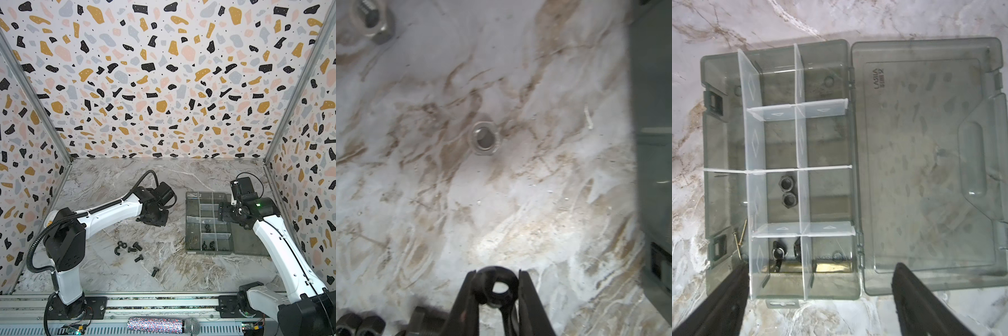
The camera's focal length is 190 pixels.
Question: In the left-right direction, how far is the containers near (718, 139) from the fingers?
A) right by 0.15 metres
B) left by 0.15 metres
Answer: B

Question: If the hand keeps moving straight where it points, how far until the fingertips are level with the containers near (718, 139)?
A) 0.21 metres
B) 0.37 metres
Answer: A

